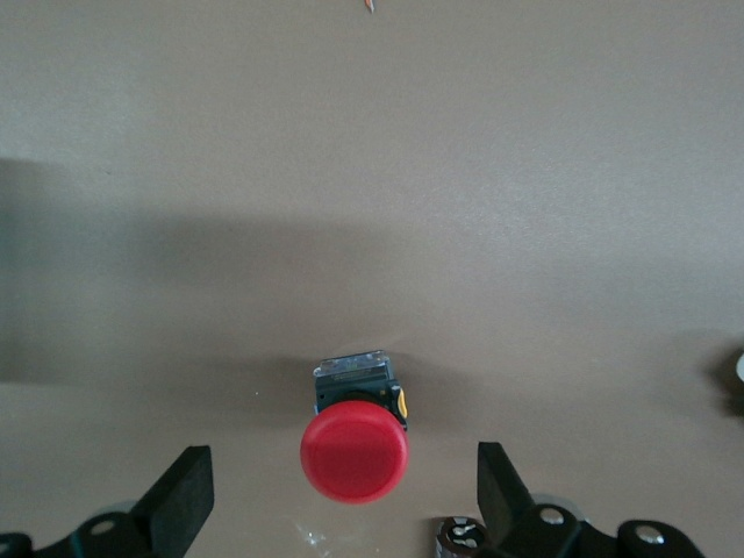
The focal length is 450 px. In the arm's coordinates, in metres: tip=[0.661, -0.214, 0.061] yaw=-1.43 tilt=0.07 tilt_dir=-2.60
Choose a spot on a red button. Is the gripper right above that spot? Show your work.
Red button: pixel (352, 451)
Going straight down, the gripper lands at: (347, 454)
Error right in the picture ≈ 0.002 m
Error up in the picture ≈ 0.005 m
Picture right, in the arm's axes = (cos(yaw), sin(yaw)) = (cos(-1.43), sin(-1.43)) = (0.140, -0.990)
Picture up, in the arm's axes = (-sin(yaw), cos(yaw)) = (0.990, 0.140)
Move = error right × picture right + error up × picture up = 0.002 × (0.140, -0.990) + 0.005 × (0.990, 0.140) = (0.005, -0.001) m
Goal = tip + move = (0.661, -0.214) + (0.005, -0.001) = (0.666, -0.215) m
Length of the move = √(0.005² + (-0.001)²) = 0.005 m
Lined up (within 0.02 m)? 0.005 < 0.02, so yes
